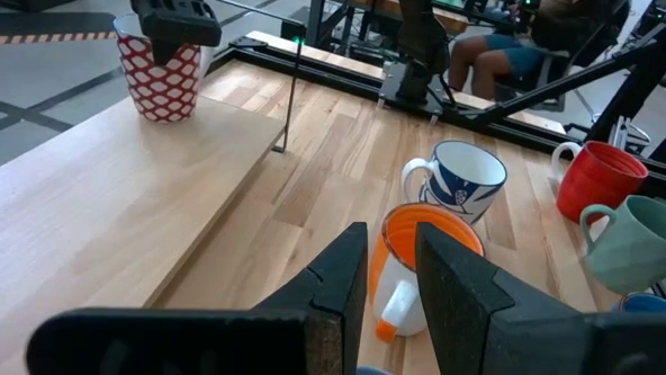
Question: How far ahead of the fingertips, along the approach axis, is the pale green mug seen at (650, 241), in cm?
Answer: Approximately 25.4 cm

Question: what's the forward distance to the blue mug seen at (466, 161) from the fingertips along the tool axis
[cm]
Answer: Approximately 31.1 cm

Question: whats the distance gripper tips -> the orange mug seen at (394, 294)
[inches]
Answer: Approximately 6.9 in

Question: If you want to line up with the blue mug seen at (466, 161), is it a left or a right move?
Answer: Right

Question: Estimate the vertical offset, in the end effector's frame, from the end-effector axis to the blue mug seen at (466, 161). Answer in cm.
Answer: Down 7.5 cm

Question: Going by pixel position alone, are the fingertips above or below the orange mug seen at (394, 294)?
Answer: Above

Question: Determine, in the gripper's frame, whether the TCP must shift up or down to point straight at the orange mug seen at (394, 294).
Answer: Down

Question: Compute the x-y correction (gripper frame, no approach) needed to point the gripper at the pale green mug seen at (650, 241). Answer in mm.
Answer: Right 307 mm, down 149 mm

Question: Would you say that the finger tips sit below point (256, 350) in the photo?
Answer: No

